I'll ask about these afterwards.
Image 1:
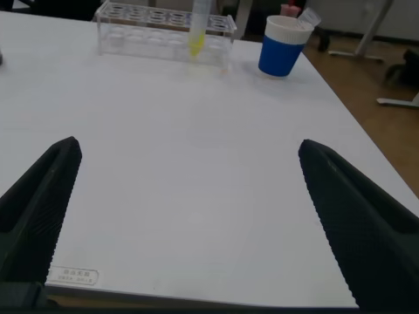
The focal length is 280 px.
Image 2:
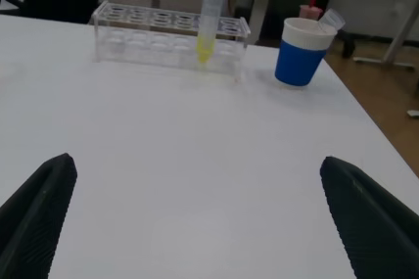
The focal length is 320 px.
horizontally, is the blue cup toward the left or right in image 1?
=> Right.
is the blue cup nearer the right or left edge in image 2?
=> Right.
